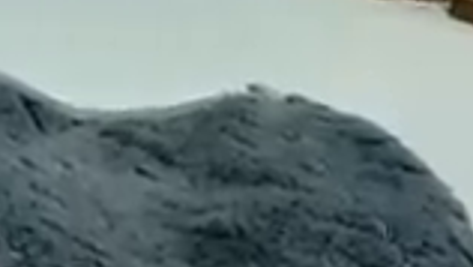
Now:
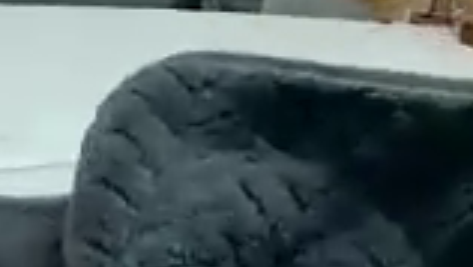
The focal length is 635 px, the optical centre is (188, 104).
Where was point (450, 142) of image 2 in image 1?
moved
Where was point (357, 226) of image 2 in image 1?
moved
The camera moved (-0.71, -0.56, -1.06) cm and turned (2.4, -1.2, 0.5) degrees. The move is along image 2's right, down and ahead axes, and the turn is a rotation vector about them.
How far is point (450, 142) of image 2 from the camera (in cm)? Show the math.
In image 1: it moved, so can't triangulate
Estimated depth ≈ 16.6 cm
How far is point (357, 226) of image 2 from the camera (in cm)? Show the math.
In image 1: it moved, so can't triangulate
Estimated depth ≈ 16.6 cm
